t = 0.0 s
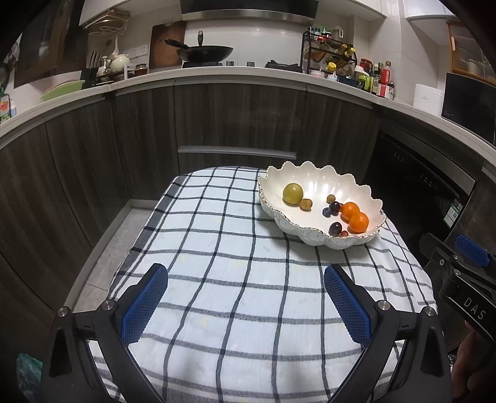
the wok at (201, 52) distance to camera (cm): 71
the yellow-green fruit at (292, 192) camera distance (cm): 41
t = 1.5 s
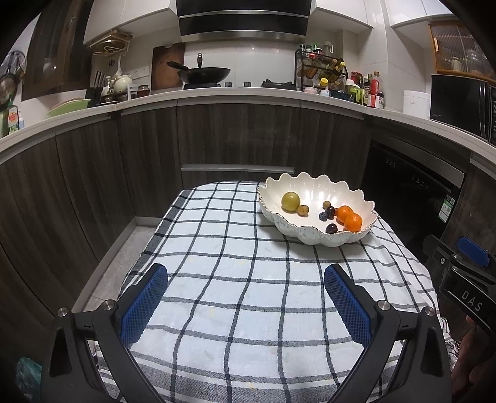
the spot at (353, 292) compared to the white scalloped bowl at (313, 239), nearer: spot at (353, 292)
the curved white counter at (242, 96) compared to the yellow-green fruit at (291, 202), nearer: yellow-green fruit
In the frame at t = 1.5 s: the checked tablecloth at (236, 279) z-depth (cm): 29
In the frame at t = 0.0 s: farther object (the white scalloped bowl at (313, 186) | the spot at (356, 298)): white scalloped bowl at (313, 186)
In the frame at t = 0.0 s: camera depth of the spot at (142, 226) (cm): 100
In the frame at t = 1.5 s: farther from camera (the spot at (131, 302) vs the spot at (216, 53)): spot at (216, 53)
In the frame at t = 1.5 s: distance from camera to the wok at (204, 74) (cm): 84
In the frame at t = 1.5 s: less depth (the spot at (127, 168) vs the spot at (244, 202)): spot at (244, 202)
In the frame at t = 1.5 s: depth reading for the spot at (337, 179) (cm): 95
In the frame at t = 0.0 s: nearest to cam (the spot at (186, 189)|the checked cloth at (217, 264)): checked cloth at (217, 264)
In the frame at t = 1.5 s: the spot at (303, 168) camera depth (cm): 93
